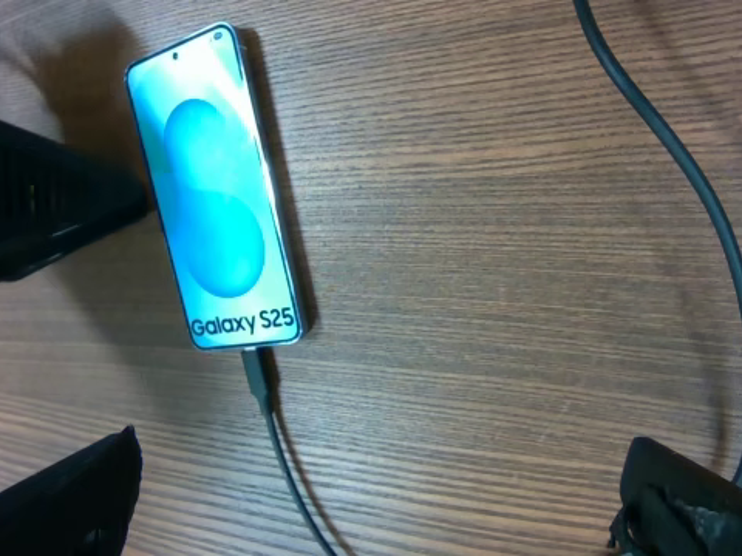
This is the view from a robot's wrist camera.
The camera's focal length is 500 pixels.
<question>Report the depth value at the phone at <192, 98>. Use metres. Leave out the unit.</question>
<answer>0.230</answer>
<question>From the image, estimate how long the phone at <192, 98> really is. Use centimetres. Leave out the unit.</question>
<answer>14.5</answer>
